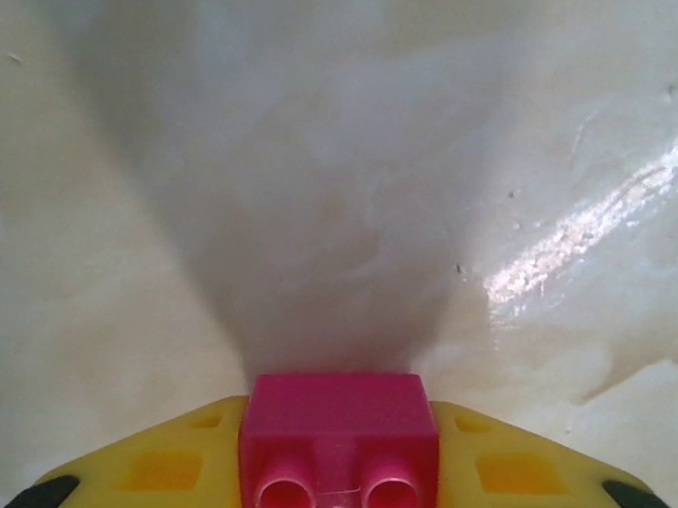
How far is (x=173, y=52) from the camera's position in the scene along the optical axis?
0.083 metres

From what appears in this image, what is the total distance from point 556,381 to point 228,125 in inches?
3.15

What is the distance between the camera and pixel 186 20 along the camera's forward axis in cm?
8.2

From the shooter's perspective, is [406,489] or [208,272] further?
[208,272]

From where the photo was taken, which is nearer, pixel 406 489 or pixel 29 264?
pixel 406 489

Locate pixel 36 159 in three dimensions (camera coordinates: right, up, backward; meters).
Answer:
(-0.055, 0.017, -0.088)

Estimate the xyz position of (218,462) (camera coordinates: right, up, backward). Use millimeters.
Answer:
(-17, -30, -69)

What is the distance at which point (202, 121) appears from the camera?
0.283ft

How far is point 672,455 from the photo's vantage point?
101 mm

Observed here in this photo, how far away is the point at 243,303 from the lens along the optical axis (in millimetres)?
95

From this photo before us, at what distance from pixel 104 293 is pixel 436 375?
0.067 meters

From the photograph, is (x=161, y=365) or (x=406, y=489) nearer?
(x=406, y=489)

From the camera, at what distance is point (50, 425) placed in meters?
0.102

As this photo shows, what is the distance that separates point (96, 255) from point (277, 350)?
3.9 cm

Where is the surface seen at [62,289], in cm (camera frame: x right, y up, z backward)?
(-5.4, -0.7, -9.5)

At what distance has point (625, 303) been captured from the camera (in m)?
0.093

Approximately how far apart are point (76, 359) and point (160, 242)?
0.103 feet

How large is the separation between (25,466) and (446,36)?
0.122m

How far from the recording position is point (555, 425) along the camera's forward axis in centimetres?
10.0

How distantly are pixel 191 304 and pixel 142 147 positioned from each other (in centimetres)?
3.1

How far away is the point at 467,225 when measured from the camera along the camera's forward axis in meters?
0.090
